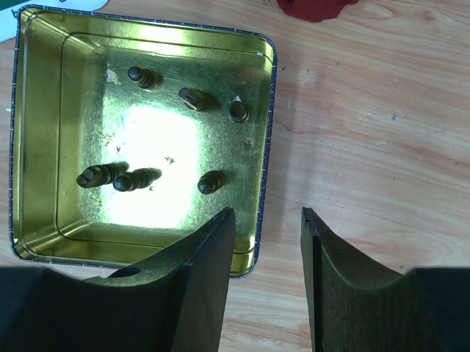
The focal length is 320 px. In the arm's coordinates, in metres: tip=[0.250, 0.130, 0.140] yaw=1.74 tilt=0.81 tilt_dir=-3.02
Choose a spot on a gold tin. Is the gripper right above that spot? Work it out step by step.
Gold tin: pixel (91, 120)
Going straight down, the gripper lands at: (266, 194)
Gap right in the picture ≈ -0.144 m
Gap up in the picture ≈ 0.056 m
Picture right, in the arm's axes = (cos(yaw), sin(yaw)) = (cos(1.74), sin(1.74)) = (-0.168, 0.986)
Picture up, in the arm's axes = (-sin(yaw), cos(yaw)) = (-0.986, -0.168)
Move = gap right × picture right + gap up × picture up = -0.144 × (-0.168, 0.986) + 0.056 × (-0.986, -0.168) = (-0.031, -0.151) m
New position = tip + move = (0.250, 0.130) + (-0.031, -0.151) = (0.219, -0.021) m
Length of the move = √((-0.031)² + (-0.151)²) = 0.154 m
Lined up (within 0.02 m)? 0.154 ≥ 0.02, so no
